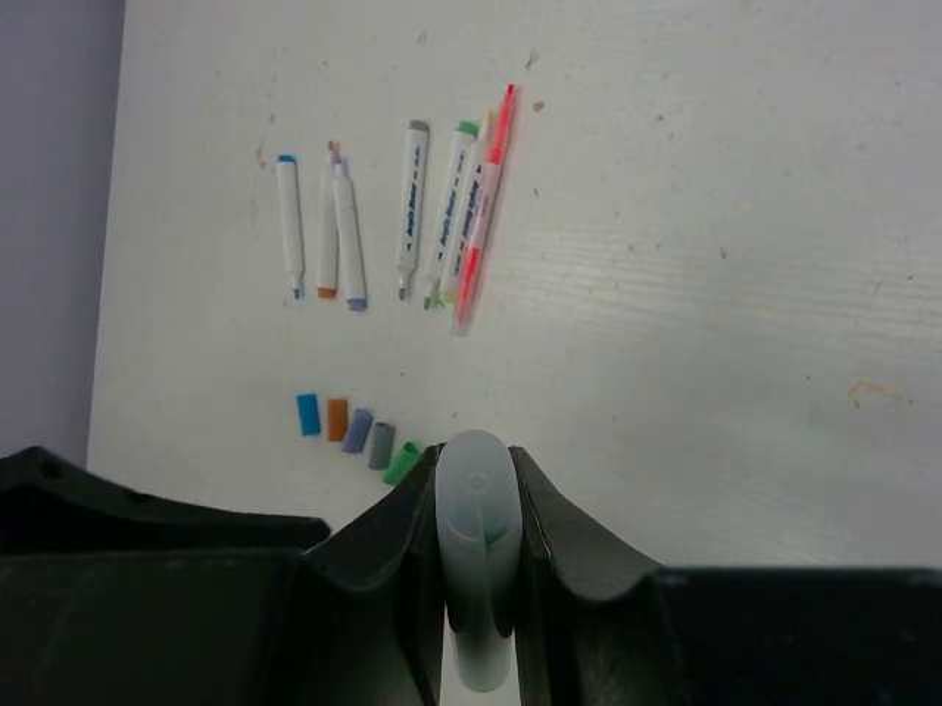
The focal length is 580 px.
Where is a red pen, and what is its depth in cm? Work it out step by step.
Pixel: (502, 136)
Endpoints: (457, 334), (510, 84)
Span in the image = √((510 − 457)² + (334 − 84)²) = 256 px
Actual span ≈ 14.5 cm
Depth = focal length × actual span / span in the image = 580 × 14.5 / 256 = 32.9 cm
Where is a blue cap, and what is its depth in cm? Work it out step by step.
Pixel: (355, 441)
Endpoints: (350, 454), (365, 409)
Span in the image = √((365 − 350)² + (454 − 409)²) = 47 px
Actual span ≈ 3.3 cm
Depth = focal length × actual span / span in the image = 580 × 3.3 / 47 = 40.7 cm
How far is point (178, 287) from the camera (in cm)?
55.4
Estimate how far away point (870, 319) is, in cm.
22.7
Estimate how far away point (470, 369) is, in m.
0.34
